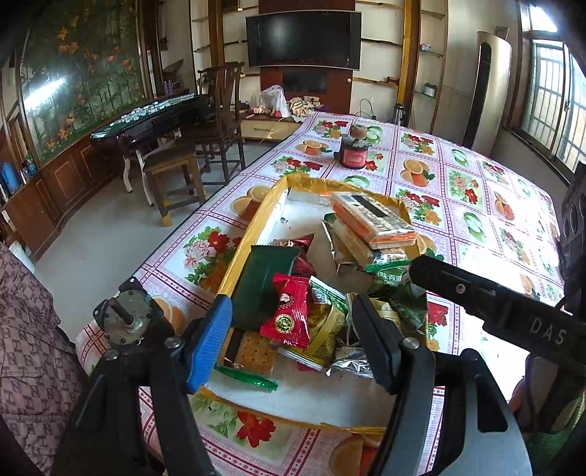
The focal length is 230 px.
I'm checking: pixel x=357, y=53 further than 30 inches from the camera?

Yes

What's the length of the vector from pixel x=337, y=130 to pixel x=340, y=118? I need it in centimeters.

Straight line: 6.9 centimeters.

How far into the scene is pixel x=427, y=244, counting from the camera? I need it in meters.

0.282 meters.

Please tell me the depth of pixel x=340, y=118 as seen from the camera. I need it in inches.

About 22.4 inches.

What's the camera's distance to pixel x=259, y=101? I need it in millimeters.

I'd say 2061 millimeters.

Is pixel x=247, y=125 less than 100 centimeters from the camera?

No

